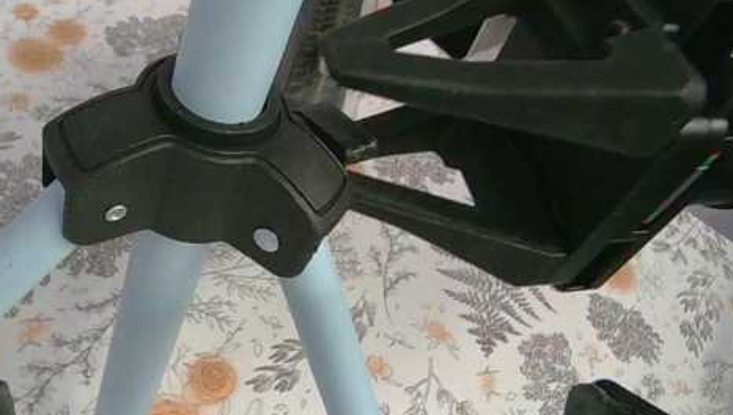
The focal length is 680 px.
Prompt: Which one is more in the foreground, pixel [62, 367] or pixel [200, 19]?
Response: pixel [200, 19]

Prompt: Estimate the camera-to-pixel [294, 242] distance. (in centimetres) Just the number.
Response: 14.0

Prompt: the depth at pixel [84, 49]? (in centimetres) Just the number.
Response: 50.9

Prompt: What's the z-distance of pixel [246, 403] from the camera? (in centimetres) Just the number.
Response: 38.0

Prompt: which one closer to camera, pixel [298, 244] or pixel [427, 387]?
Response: pixel [298, 244]

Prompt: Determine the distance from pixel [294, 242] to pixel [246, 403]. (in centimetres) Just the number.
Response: 26.6

